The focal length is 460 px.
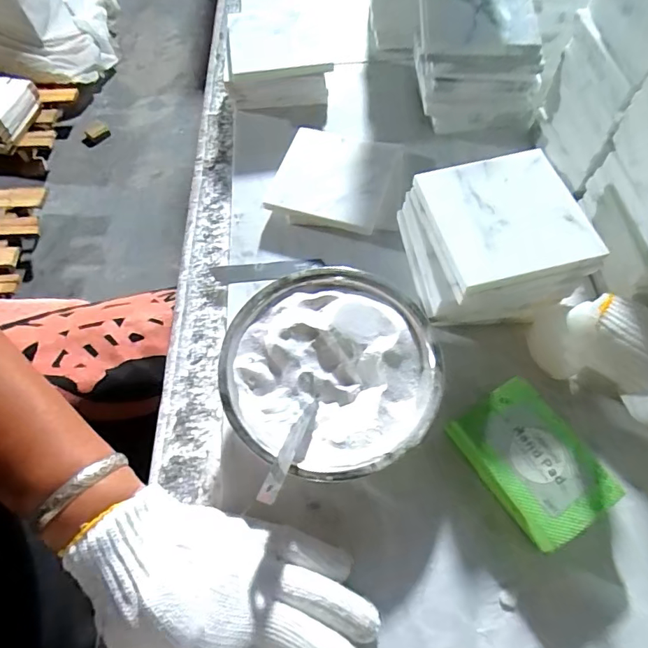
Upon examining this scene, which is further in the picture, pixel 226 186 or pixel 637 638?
pixel 226 186

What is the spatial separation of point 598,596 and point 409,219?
0.891 ft

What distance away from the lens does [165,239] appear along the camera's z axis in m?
1.31

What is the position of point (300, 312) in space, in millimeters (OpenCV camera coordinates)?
(-18, -9, 344)

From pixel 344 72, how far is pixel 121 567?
46.3cm

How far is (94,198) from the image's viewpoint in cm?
128.0

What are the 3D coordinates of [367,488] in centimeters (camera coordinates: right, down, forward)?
(2.9, 11.2, 31.7)

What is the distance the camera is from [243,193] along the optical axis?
0.43m

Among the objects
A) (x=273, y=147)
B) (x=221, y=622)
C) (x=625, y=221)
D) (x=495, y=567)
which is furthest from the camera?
(x=273, y=147)

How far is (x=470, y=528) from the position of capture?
12.00 inches

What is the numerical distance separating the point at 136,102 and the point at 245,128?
1002 millimetres

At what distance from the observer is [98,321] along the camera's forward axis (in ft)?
1.58

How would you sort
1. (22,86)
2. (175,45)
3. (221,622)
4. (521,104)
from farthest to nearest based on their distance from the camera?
(175,45)
(22,86)
(521,104)
(221,622)

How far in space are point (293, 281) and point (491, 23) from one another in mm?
280

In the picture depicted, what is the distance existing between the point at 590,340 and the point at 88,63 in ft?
4.68

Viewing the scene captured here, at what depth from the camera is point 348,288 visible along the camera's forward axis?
349mm

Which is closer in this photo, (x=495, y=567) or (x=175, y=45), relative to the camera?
(x=495, y=567)

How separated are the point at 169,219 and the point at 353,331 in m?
1.13

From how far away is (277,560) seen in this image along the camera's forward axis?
28.0 centimetres

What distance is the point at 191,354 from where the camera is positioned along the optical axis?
0.38 meters

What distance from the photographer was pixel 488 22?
1.260ft

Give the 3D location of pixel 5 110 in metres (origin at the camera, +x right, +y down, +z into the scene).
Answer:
(-0.813, -0.546, 1.157)
